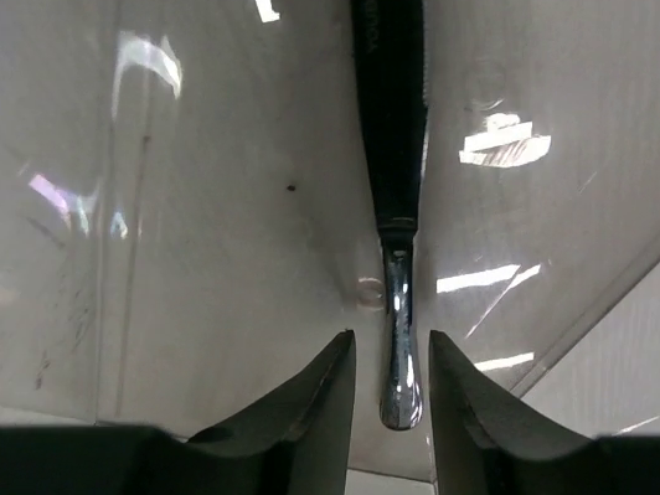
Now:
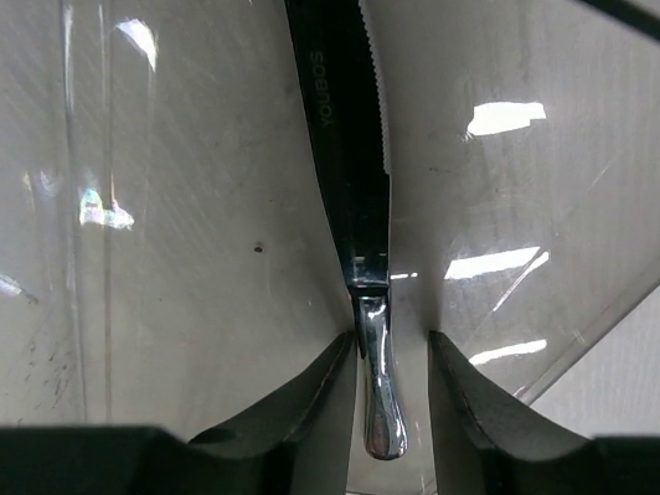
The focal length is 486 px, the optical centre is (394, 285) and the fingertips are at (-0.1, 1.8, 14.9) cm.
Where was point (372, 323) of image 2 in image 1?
[396, 273]
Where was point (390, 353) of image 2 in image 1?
[411, 310]
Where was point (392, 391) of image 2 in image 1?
[410, 349]
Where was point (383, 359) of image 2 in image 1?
[405, 315]
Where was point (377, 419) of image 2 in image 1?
[394, 383]
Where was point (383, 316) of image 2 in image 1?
[405, 272]
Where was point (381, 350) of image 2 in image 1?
[403, 305]
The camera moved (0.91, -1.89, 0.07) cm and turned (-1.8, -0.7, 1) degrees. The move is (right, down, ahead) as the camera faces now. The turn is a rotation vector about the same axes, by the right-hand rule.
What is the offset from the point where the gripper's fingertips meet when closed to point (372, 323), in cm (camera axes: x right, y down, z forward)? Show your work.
Same point in image 1: (396, 273)
Lens distortion: small
With the camera's turn undone = (396, 273) rotated by (1.8, 0.7, -1) degrees = (402, 258)
Parallax in y = 258 - 323 = -65 px
Pixels from centre = 258 - 285 = -27 px
Depth = (focal length · move down - pixels from centre · move ahead) / parallax = (486 · (-1.89) - (-27) · 0.07) / (-65) = (-918.54 - (-1.89)) / (-65) = -916.65 / (-65) = 14.1 cm
Right of the camera = (x - centre x) · depth / focal length = (372 - 394) · 14.1 / 486 = -0.6 cm
Down from the camera = (y - centre y) · depth / focal length = (323 - 285) · 14.1 / 486 = 1.1 cm
Offset = (right, down, depth) - fingertips = (-0.6, 1.1, 14.1) - (-0.1, 1.8, 14.9) = (-0.5, -0.7, -0.8) cm
Between the fingers? maybe
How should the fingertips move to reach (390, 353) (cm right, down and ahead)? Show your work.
Same point in image 1: (411, 310)
Lens distortion: small
With the camera's turn undone = (411, 310) rotated by (1.8, 0.7, -1) degrees = (417, 294)
Parallax in y = 294 - 353 = -59 px
Pixels from centre = 294 - 285 = 9 px
Depth = (focal length · move down - pixels from centre · move ahead) / parallax = (486 · (-1.89) - 9 · 0.07) / (-59) = (-918.54 - 0.63) / (-59) = -919.17 / (-59) = 15.6 cm
Right of the camera = (x - centre x) · depth / focal length = (390 - 394) · 15.6 / 486 = -0.1 cm
Down from the camera = (y - centre y) · depth / focal length = (353 - 285) · 15.6 / 486 = 2.2 cm
Offset = (right, down, depth) - fingertips = (-0.1, 2.2, 15.6) - (-0.1, 1.8, 14.9) = (0.0, 0.4, 0.7) cm
Between the fingers? yes
